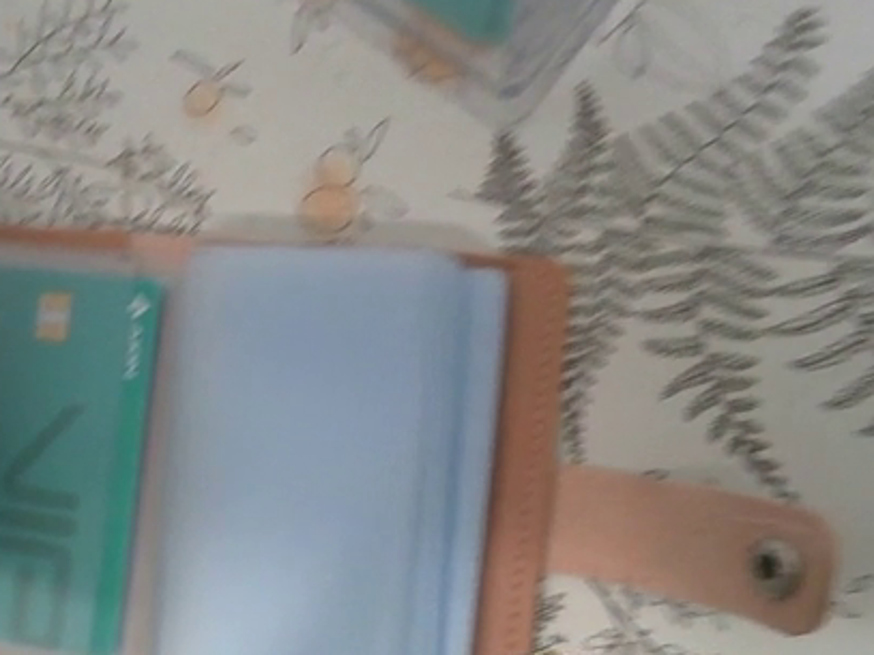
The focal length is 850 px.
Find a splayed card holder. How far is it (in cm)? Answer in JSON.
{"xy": [321, 477], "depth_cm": 18.5}
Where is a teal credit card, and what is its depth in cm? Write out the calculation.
Location: (31, 471)
Edge pixels: (9, 644), (54, 271)
Apparent span = sqrt((54 - 9)^2 + (644 - 271)^2) = 376 px
Actual span ≈ 8.8 cm
Distance from the camera = focal length * actual span / apparent span = 850 * 8.8 / 376 = 19.9 cm
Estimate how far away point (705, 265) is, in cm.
16.9
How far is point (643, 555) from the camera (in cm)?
16.7
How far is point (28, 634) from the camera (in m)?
0.196
